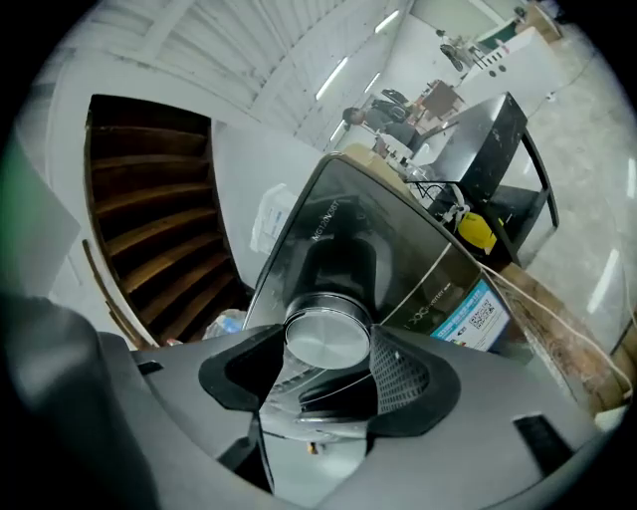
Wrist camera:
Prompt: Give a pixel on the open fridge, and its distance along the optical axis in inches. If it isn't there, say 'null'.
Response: null

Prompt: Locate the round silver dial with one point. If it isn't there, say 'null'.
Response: (325, 335)

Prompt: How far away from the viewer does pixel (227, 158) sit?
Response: 51.9 inches

